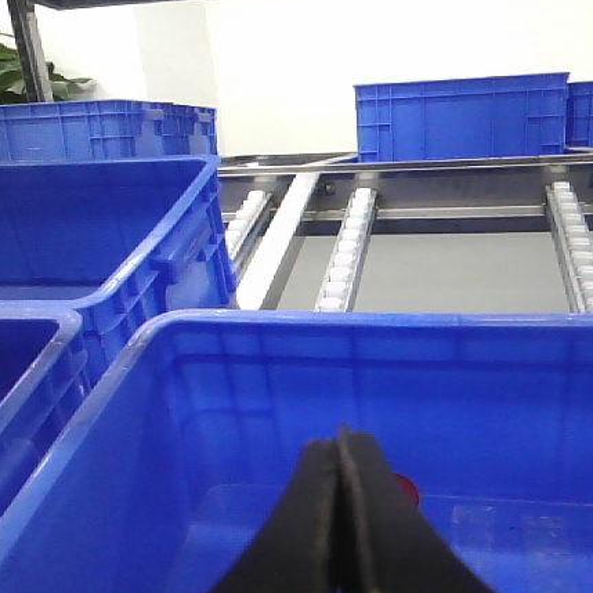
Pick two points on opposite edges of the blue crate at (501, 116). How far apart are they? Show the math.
Real size ≈ 40.1 cm
Edges: (358, 122), (565, 113)
Size in the image = √((565 - 358)² + (122 - 113)²) = 207 px
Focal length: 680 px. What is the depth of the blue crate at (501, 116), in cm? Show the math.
Distance from the camera = focal length · real size / size in the image = 680 · 40.1 / 207 = 131.7 cm
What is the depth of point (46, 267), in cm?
85.3
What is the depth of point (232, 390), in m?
0.488
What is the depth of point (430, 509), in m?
0.499
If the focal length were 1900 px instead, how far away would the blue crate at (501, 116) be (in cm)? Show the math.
Distance from the camera = focal length · real size / size in the image = 1900 · 40.1 / 207 = 368.1 cm
